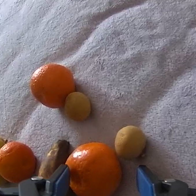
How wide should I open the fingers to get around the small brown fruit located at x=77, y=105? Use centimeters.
Roughly 2.6 centimeters.
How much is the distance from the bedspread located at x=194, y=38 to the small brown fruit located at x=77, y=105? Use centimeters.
Roughly 12.0 centimeters.
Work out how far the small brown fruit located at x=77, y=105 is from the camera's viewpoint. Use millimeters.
Roughly 198 millimeters.
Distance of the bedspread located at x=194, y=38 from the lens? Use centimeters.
Roughly 16.6 centimeters.
